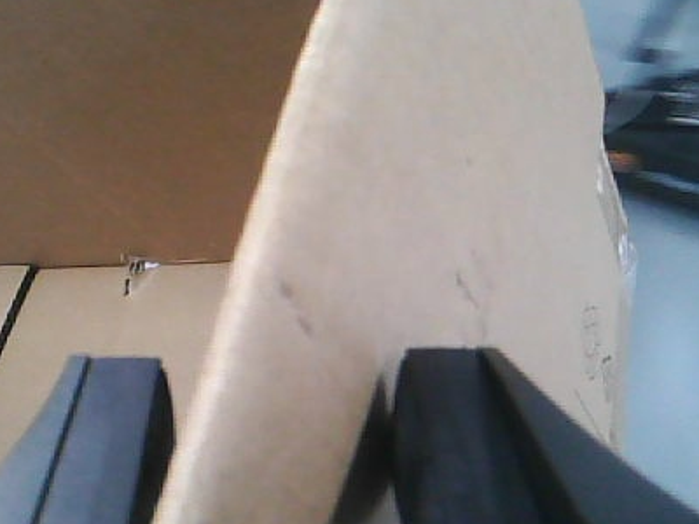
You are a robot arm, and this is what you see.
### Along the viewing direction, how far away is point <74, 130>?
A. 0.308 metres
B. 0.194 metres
A. 0.308 metres

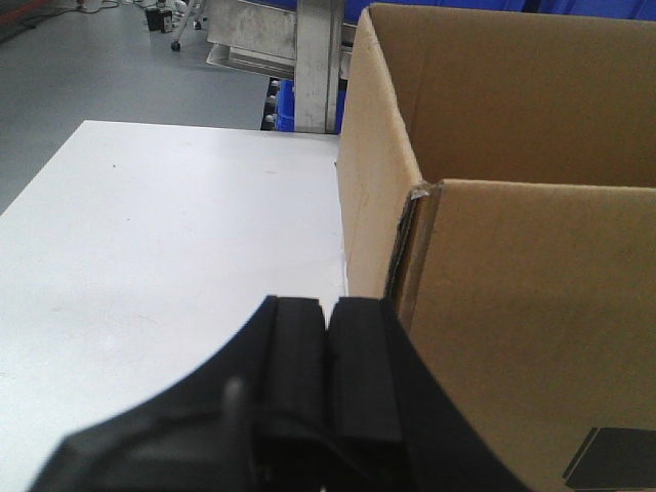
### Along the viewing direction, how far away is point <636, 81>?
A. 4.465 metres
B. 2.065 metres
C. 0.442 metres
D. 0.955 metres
C. 0.442 metres

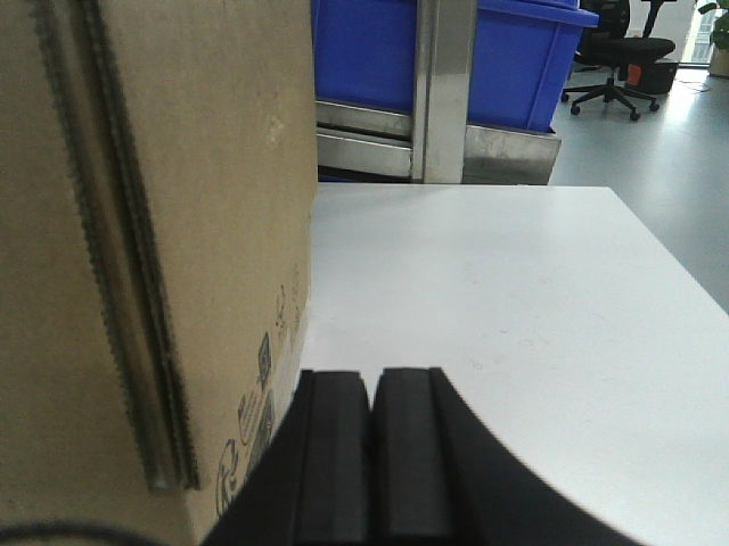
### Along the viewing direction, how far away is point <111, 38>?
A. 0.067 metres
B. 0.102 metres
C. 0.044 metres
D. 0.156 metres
B. 0.102 metres

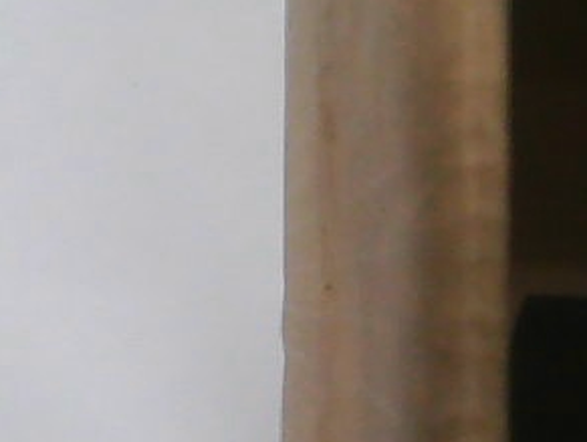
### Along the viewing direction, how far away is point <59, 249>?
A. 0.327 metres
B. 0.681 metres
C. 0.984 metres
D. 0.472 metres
A. 0.327 metres

